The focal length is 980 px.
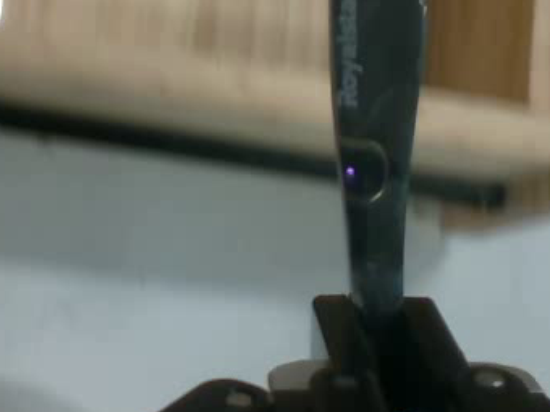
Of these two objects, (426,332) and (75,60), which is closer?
(426,332)

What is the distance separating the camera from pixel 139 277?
39.0 centimetres

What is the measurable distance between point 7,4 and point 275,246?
14.8 centimetres

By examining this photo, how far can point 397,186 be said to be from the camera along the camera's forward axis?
0.167m

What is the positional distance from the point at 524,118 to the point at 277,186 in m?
0.110

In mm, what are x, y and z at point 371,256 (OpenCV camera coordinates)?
(17, 9, 171)

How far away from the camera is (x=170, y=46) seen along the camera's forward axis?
1.326 feet

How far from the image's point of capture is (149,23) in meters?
0.403

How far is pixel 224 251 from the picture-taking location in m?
0.399

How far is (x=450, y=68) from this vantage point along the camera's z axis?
40.5 cm

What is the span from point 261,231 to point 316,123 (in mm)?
86

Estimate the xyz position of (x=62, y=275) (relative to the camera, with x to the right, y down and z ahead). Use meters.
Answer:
(-0.084, 0.028, 0.382)

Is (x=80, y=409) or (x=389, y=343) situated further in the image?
(x=80, y=409)

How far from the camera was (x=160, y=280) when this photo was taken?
392 mm

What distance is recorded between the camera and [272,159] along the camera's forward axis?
1.291ft

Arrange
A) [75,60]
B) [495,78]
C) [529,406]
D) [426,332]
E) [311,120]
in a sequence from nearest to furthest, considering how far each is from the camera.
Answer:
1. [529,406]
2. [426,332]
3. [75,60]
4. [311,120]
5. [495,78]

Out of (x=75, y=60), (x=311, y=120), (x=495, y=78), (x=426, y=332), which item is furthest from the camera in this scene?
(x=495, y=78)

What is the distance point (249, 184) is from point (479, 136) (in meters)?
0.106

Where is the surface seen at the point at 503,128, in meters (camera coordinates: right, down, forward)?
(0.077, -0.027, 0.338)

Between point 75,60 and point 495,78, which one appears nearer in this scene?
point 75,60

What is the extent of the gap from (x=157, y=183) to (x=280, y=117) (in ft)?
0.289

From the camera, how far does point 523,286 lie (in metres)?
0.428

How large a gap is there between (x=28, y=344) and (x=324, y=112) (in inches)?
5.89
